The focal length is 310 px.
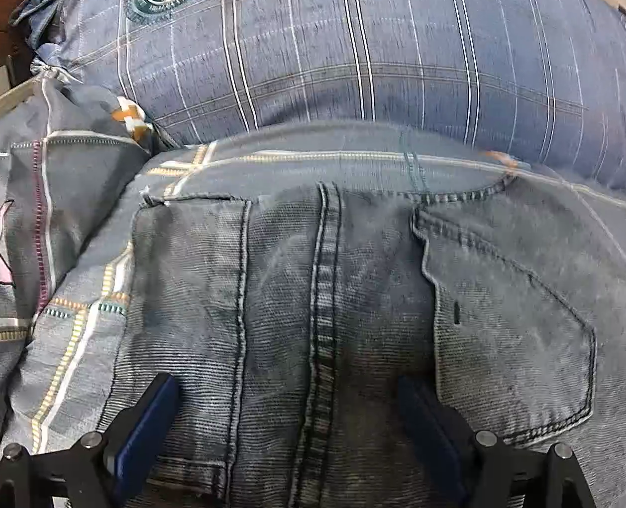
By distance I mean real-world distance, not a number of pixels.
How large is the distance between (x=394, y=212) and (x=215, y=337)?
0.10 m

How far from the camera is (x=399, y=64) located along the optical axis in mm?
335

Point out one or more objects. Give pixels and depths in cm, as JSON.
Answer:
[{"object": "large blue plaid pillow", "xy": [361, 46], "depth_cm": 32.6}, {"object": "grey patterned bedsheet", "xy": [76, 330], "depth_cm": 15.2}]

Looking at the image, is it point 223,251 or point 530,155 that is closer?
point 223,251

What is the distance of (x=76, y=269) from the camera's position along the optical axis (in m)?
0.20

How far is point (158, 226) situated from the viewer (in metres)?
0.15

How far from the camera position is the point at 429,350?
0.11m

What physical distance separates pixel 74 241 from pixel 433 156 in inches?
14.27

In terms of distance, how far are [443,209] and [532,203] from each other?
8.5 centimetres

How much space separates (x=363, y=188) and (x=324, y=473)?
8.13 inches

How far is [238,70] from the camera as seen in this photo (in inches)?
13.23

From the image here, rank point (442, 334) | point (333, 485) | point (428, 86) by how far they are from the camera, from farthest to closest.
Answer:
point (428, 86)
point (442, 334)
point (333, 485)

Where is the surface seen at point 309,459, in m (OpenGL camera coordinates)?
(0.000, -0.068, -0.086)

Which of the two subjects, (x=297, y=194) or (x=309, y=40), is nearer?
(x=297, y=194)

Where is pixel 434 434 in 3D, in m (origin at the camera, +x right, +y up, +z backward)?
(0.036, -0.050, -0.072)

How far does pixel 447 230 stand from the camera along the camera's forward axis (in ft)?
0.48

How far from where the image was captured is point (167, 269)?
0.14 m

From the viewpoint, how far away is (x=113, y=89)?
1.069 ft
